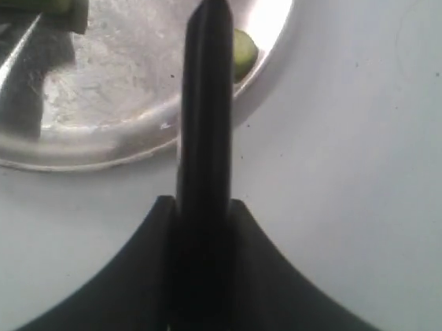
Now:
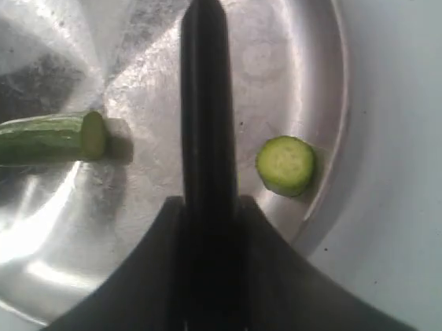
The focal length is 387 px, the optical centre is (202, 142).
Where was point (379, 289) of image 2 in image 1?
[283, 159]
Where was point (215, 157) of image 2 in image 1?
moved
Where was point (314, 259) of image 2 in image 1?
[239, 133]
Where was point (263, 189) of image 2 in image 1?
hidden
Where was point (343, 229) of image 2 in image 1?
[264, 113]
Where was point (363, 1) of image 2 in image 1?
out of view
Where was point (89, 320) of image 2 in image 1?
on the gripper
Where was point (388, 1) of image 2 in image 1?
out of view
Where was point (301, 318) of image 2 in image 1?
on the gripper
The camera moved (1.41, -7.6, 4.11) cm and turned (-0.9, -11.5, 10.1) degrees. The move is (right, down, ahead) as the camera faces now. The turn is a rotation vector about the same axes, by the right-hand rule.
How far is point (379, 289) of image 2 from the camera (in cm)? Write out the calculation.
In image 1: (283, 159)
Lens distortion: small
With the camera's turn undone = (283, 159) rotated by (0.9, 11.5, -10.1) degrees = (370, 131)
Parallax in y = 131 - 289 = -158 px
Pixels from centre = 131 - 142 = -11 px
Depth = (focal length * move down - pixels from centre * move ahead) / parallax = (387 * (-7.6) - (-11) * 4.11) / (-158) = (-2941.2 - (-45.21)) / (-158) = -2895.99 / (-158) = 18.3 cm
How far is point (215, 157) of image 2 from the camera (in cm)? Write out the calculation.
In image 1: it moved, so can't triangulate
Depth ≈ 10.0 cm
